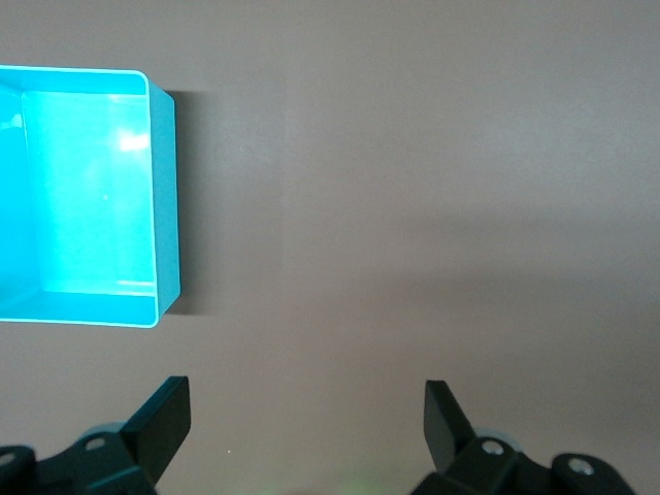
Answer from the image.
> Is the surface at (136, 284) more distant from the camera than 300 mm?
yes
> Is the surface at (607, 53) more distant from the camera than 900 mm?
no
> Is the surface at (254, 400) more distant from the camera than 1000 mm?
no
